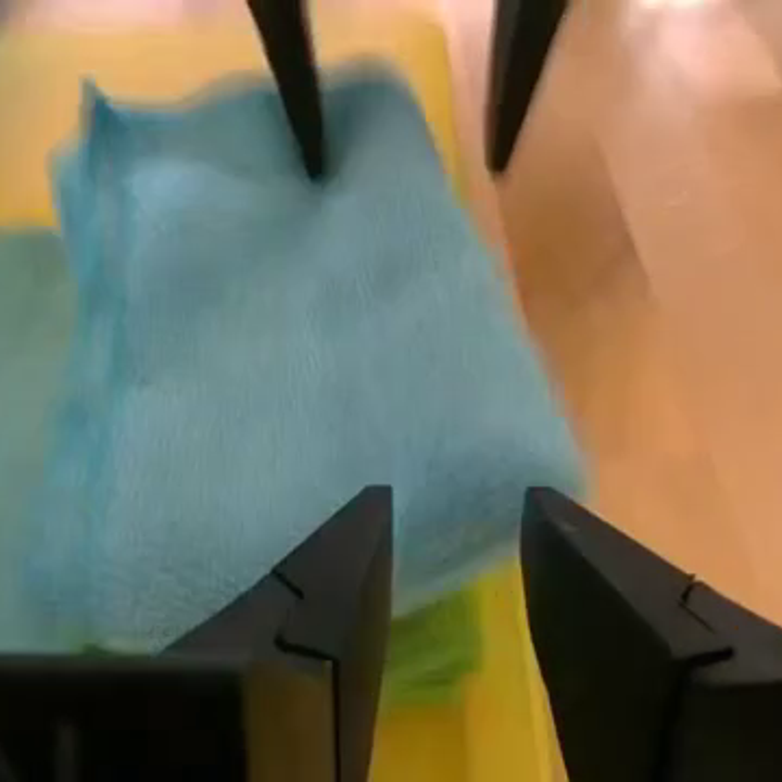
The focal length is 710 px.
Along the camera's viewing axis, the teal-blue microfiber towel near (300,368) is 0.150 m out.
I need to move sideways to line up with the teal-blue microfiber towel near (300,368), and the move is 0.031 m to the left.
